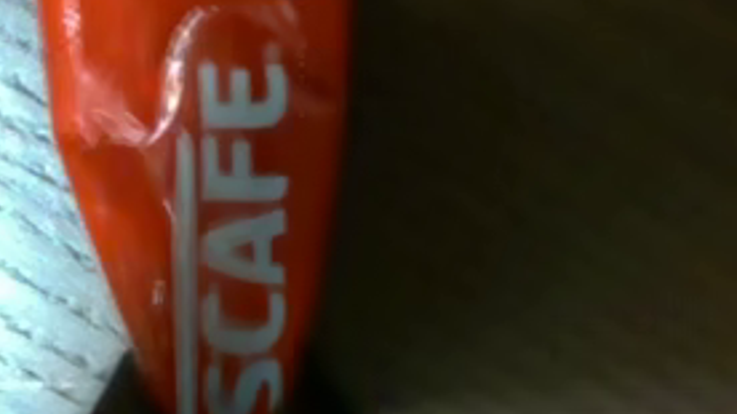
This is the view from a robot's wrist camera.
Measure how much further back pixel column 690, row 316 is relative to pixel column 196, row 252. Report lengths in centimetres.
2.6 cm
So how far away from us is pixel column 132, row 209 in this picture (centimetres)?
7.5 cm
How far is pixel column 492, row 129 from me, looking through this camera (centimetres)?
9.0 cm
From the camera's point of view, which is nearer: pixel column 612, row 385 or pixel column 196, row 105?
pixel column 196, row 105
